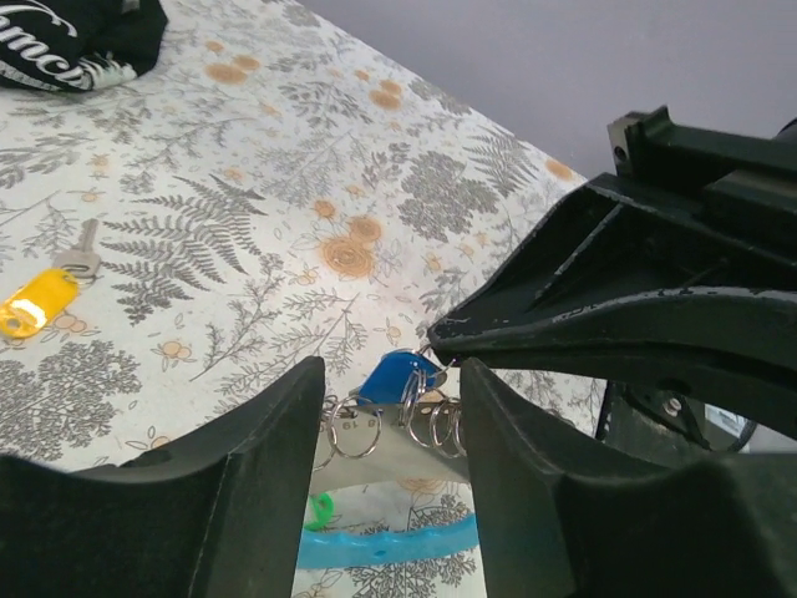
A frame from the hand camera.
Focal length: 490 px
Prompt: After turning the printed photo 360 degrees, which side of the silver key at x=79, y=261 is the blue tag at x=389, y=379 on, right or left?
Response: Right.

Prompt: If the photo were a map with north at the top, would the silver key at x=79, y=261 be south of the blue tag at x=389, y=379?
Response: No.

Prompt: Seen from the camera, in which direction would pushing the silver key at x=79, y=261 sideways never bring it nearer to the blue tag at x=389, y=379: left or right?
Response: Left.

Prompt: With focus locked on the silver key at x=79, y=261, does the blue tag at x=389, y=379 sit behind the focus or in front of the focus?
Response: In front of the focus.

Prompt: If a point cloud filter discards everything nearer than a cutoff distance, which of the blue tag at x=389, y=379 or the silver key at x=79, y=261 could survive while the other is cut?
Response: The silver key.

